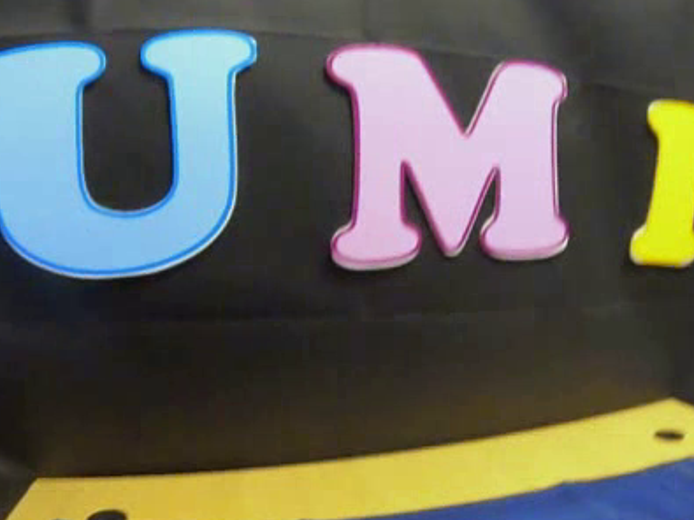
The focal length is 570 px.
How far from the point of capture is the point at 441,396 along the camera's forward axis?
28.46 inches

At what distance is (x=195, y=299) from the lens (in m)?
0.598

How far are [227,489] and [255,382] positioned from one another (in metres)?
0.194

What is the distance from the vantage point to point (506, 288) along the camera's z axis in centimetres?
71.8

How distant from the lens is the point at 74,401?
60.0cm

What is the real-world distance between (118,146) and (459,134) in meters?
0.386

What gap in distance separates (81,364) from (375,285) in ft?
1.185

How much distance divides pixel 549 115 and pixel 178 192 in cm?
48.1

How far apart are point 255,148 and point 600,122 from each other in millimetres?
495

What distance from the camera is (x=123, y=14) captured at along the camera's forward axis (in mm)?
515

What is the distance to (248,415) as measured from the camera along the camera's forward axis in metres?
0.661

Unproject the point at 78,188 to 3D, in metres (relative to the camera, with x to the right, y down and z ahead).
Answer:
(-0.271, -0.088, 0.523)

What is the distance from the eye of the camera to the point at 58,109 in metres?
0.505

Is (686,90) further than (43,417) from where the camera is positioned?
Yes

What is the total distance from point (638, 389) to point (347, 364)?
536mm

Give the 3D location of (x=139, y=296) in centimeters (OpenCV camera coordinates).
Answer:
(-22.5, 4.2, 57.9)

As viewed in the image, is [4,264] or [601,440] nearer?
[4,264]

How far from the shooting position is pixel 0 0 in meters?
0.471

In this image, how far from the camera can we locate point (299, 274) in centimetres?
62.7

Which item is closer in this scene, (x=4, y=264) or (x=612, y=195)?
(x=4, y=264)

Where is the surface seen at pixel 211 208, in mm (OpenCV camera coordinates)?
(-138, -62, 562)
